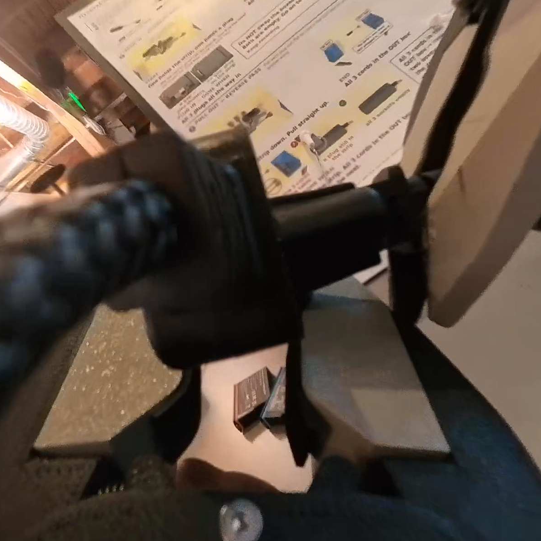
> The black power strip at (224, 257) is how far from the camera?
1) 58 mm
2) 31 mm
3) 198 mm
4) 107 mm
1
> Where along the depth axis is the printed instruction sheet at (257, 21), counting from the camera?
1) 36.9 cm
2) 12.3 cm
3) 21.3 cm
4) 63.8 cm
1
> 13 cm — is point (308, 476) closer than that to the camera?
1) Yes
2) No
2
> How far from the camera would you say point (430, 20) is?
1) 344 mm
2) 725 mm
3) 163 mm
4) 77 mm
1
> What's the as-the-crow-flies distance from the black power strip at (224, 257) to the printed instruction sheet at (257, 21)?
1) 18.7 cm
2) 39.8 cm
2
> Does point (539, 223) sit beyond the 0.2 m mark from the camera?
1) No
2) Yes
1
